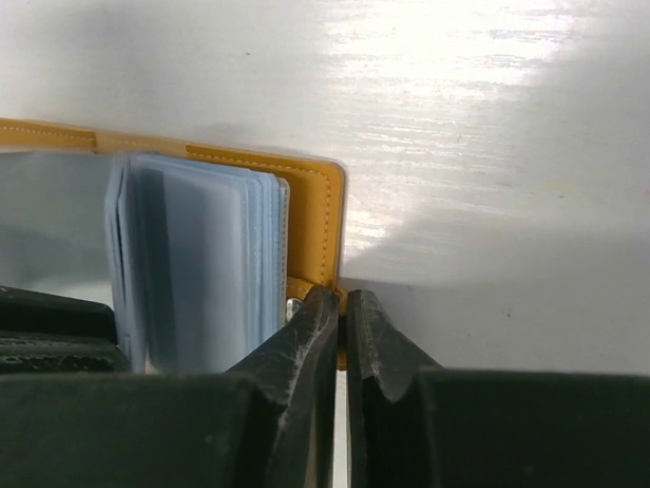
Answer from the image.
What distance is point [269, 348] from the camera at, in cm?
Somewhere near 9.4 centimeters.
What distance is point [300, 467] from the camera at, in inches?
It's about 2.6 inches away.
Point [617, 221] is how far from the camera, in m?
Roughly 0.115 meters from the viewpoint.
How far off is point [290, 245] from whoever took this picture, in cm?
The camera is 15.6 centimeters from point [290, 245].
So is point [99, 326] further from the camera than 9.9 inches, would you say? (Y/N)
N
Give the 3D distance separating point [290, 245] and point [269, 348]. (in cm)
approx 6.5 centimeters
